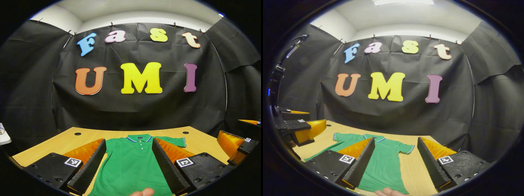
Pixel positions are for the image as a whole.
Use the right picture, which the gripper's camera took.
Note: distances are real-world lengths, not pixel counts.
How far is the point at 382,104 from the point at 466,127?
2.843 feet

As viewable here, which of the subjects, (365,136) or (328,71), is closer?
(365,136)

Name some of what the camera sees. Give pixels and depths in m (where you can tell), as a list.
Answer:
- shirt (383, 163): 0.312 m
- table (418, 169)

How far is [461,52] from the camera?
73.9 cm

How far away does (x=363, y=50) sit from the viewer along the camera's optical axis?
0.95 meters

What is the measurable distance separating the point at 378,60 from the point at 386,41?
16.05 inches

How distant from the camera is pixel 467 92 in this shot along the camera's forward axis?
652 millimetres

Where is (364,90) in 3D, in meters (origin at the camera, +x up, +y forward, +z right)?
(0.080, 0.844, -0.296)

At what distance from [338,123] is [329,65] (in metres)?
0.92

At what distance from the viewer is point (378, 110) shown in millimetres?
798

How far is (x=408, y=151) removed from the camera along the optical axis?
1.436 ft

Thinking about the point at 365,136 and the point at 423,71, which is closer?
the point at 365,136

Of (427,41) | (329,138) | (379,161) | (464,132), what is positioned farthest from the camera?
(427,41)

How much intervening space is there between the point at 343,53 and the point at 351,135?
1237 mm

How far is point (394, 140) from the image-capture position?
0.59 meters

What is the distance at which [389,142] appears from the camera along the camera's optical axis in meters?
0.56

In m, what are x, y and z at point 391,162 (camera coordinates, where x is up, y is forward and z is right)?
(-0.372, 0.323, -0.014)

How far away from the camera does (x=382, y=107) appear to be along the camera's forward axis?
31.36 inches
